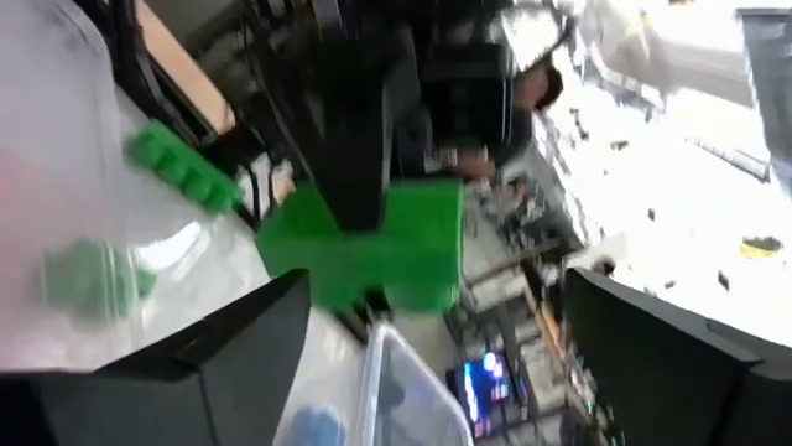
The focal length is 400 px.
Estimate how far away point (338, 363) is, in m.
0.561
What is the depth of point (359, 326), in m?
0.636
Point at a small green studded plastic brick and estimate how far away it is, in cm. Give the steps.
Location: (161, 153)
Opposite edges: (175, 186), (199, 155)
Span in the image = sqrt((199 - 175)**2 + (186 - 155)**2) = 39 px
Actual span ~ 4.3 cm
Distance = focal length * actual span / span in the image = 400 * 4.3 / 39 = 44.1 cm
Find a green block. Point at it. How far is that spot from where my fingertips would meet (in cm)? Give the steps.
Where the fingertips would meet: at (429, 294), depth ~ 10.9 cm
Green block: at (402, 260), depth ~ 12.1 cm
Ahead = object depth - fingertip depth = 12.1 - 10.9 = 1.2 cm
Right of the fingertips ~ -0.7 cm
Down from the fingertips ~ -0.8 cm
Straight-line distance = sqrt(ahead**2 + right**2 + down**2) = sqrt(1.2**2 + (-0.7)**2 + (-0.8)**2) = 1.6 cm
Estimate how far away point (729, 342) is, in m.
0.064
